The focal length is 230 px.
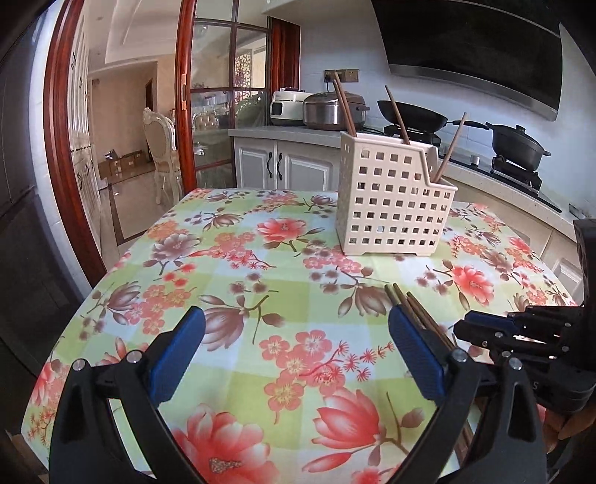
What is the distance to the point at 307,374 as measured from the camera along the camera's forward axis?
0.522 ft

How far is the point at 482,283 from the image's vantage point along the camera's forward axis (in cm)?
24.1

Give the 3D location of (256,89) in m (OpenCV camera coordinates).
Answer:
(-0.286, -1.093, 1.329)

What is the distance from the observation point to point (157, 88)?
314.4 centimetres

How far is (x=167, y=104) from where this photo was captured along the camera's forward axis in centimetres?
343.8

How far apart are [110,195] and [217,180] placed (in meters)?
2.814

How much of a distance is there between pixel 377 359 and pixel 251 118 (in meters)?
1.655

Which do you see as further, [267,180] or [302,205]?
[267,180]

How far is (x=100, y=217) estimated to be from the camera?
2065mm

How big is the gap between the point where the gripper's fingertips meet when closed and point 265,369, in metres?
0.075

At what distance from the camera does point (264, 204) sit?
1.403 ft

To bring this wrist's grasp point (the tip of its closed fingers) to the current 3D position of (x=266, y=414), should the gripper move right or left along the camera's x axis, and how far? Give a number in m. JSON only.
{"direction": "left", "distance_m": 0.021}

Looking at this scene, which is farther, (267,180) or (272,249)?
(267,180)

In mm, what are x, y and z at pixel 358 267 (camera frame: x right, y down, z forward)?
(76, 27, 275)

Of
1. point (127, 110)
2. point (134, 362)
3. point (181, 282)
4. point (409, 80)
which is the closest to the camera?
point (134, 362)

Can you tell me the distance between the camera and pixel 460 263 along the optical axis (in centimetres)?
28.1

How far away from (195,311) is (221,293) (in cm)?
13.5

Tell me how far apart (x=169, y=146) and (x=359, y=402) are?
91.80 inches

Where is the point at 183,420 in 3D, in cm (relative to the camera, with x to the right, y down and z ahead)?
(-8.3, 12.8, 11.5)

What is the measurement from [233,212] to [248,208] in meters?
0.030

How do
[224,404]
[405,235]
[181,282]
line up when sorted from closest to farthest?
[224,404] → [181,282] → [405,235]

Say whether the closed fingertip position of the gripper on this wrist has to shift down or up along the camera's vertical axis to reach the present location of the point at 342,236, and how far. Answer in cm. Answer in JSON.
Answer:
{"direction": "up", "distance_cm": 4.6}

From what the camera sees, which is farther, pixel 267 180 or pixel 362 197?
pixel 267 180

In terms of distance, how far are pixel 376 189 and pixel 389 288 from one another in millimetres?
113

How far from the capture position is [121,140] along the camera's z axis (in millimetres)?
3762

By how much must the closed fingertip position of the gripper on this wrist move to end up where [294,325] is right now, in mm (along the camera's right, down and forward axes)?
(-2, 39, 71)

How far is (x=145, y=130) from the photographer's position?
1.765 meters
